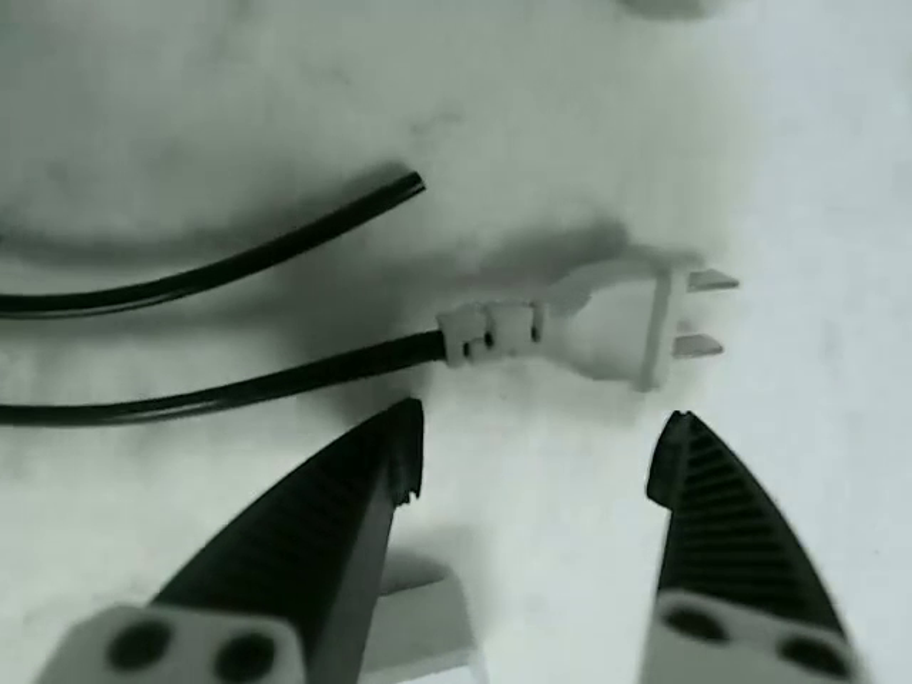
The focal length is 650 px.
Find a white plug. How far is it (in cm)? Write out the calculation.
Pixel: (609, 319)
Endpoints: (588, 265), (588, 375)
Size in pixels = 375 - 265 = 110 px
True size ≈ 2.1 cm
Distance = focal length · true size / size in pixels = 650 · 2.1 / 110 = 12.4 cm
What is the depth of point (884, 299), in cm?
13.6
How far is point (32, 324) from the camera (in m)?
0.10
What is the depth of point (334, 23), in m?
0.10
